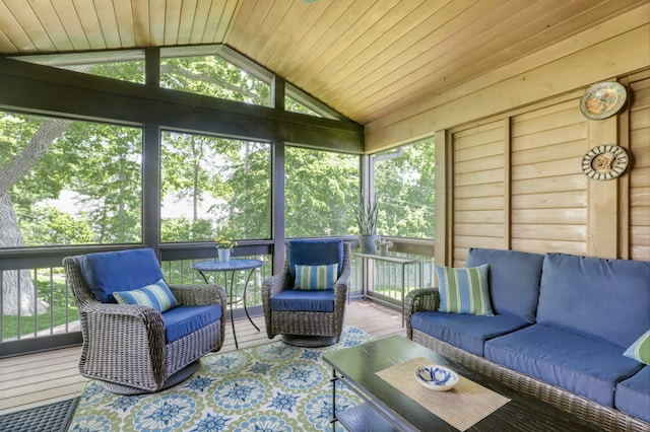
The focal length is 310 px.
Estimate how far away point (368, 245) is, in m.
4.539
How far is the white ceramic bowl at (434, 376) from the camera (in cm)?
153.5
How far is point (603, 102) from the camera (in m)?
2.352
